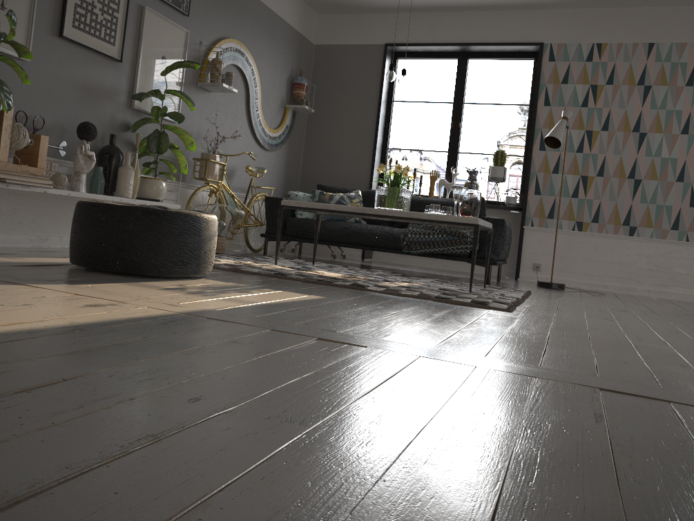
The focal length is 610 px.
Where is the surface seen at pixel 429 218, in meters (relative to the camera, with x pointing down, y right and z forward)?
(-0.28, 0.55, 4.07)

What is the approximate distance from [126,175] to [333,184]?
3.48 m

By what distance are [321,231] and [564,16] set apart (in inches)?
144

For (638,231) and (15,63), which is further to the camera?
(638,231)

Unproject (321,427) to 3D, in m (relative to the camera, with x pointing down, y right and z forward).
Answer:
(0.28, -0.04, 1.05)

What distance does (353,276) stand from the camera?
417 cm

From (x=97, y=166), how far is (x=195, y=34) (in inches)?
64.6

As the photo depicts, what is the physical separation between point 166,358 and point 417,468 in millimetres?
715

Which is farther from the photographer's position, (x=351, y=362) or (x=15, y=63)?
(x=15, y=63)

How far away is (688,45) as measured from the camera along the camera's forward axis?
241 inches

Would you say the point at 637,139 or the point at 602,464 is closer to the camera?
the point at 602,464

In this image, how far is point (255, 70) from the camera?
623cm

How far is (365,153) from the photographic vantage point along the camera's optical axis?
733 cm

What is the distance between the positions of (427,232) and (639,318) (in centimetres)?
206

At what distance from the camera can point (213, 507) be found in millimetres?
720

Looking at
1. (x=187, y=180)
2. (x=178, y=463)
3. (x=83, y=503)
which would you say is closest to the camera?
(x=83, y=503)

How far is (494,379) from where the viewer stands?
1.57 metres

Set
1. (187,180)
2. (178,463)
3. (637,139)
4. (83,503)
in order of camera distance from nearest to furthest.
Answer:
(83,503) < (178,463) < (187,180) < (637,139)

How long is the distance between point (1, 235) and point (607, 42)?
19.6 feet

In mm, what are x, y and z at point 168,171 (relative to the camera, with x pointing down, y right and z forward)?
(-761, -1529, 5200)

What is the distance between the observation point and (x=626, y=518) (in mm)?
823

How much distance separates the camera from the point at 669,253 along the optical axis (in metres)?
6.21

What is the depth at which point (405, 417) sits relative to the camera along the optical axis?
116 cm
